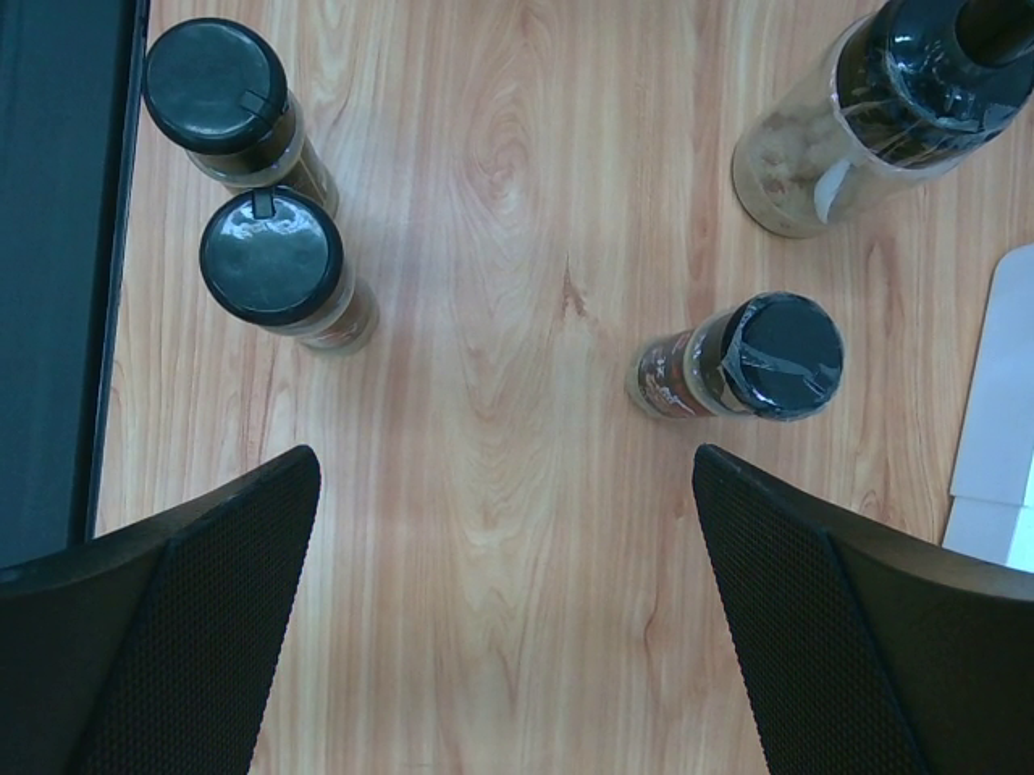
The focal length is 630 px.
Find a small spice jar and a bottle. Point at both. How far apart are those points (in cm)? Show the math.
Small spice jar: pixel (763, 359), depth ≈ 19.2 cm
Bottle: pixel (924, 79), depth ≈ 19.9 cm
Gap across the image ≈ 10.6 cm
Depth gap = 19.9 − 19.2 = 0.7 cm
Distance = √(gap across the image² + depth gap²) = √(10.6² + 0.7²) = 10.6 cm
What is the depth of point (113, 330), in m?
0.27
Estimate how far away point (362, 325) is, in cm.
26.1
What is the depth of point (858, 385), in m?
0.31
